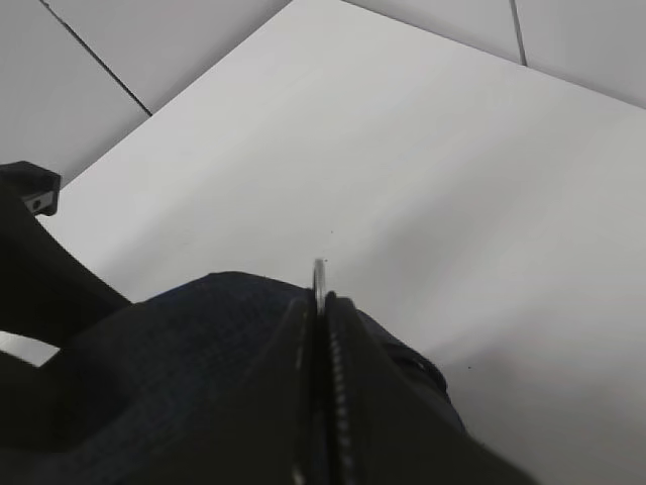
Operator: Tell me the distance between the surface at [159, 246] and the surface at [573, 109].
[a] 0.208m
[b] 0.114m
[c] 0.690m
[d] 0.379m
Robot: d
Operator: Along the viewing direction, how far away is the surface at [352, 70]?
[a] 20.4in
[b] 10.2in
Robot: a
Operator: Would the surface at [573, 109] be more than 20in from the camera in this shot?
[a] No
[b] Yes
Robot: a
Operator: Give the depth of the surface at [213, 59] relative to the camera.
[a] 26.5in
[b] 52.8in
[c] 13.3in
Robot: a
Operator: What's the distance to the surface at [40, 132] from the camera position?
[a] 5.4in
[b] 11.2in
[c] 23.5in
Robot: c
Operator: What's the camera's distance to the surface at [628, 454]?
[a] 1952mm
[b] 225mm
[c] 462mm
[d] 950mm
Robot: b
